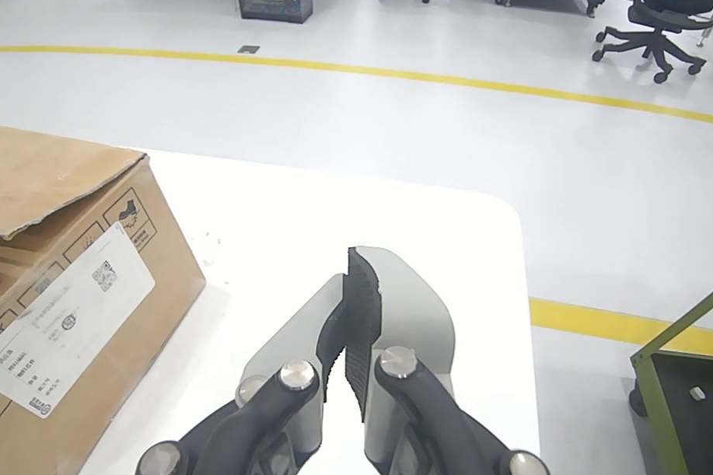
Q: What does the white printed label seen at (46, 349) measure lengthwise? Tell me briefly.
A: 12.6 cm or so.
